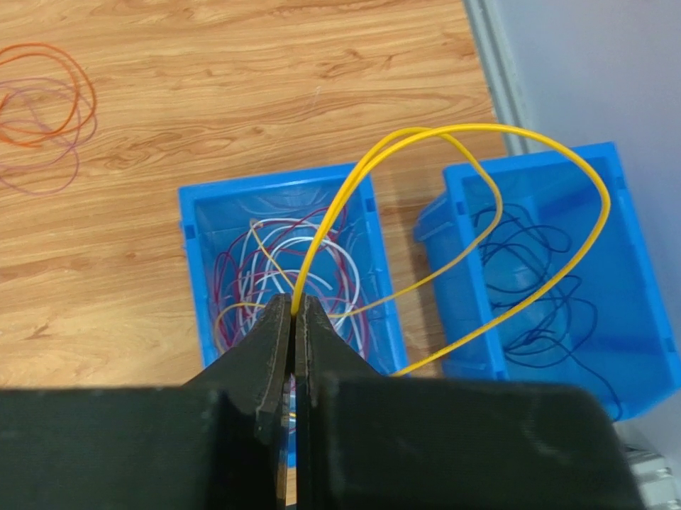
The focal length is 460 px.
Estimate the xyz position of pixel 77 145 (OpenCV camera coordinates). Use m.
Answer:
(-0.269, -0.112, 0.440)

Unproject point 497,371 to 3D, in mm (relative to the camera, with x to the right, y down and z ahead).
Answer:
(117, 88, 359)

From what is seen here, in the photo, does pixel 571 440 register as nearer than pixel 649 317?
Yes

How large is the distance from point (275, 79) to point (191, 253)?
248 millimetres

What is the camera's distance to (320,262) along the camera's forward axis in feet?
1.501

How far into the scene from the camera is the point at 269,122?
1.571 feet

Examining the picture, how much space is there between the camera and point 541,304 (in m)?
0.493

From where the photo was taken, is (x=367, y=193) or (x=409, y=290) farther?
(x=409, y=290)

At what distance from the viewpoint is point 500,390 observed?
0.116 ft

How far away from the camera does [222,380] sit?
0.079 meters

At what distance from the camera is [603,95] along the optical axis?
47.1cm

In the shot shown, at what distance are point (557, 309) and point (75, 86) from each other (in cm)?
55.2

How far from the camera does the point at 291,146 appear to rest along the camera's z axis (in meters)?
0.479

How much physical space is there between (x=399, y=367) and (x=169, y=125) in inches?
13.02

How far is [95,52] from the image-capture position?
1.506ft

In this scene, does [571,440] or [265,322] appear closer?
[571,440]

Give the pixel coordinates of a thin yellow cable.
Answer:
(473,129)

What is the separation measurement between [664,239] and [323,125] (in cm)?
33.4
